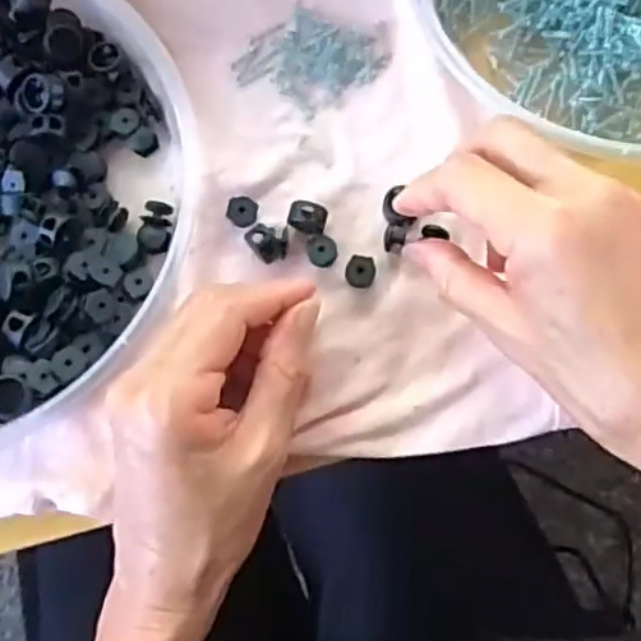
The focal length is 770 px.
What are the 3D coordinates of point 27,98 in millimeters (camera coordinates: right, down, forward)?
(-131, -99, 338)

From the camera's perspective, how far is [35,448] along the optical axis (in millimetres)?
328

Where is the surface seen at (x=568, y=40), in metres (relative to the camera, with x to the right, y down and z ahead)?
(0.117, -0.132, 0.353)

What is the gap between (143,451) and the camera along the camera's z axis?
10.92 inches

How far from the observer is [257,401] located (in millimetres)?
295

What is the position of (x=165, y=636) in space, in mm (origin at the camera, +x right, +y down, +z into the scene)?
(-56, 113, 289)

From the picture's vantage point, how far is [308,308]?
1.003 ft

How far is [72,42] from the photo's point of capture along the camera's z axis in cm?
34.8

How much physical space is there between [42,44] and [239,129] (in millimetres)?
99

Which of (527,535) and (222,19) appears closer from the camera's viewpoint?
(222,19)

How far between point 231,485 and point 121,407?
48 millimetres

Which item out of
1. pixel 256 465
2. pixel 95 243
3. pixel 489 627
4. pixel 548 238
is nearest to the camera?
pixel 548 238

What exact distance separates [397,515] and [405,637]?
0.062m

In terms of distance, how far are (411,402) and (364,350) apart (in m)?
0.030

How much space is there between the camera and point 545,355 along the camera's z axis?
0.845 ft

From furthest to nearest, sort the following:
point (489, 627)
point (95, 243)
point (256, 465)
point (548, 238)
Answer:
point (489, 627), point (95, 243), point (256, 465), point (548, 238)

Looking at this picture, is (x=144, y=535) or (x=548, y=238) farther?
(x=144, y=535)

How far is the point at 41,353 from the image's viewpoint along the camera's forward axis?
319 millimetres

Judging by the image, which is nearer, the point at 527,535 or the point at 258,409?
the point at 258,409

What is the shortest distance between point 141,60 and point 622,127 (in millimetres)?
226

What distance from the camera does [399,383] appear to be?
0.334 m

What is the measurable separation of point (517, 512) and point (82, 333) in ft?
0.868

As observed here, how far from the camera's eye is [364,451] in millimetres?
330
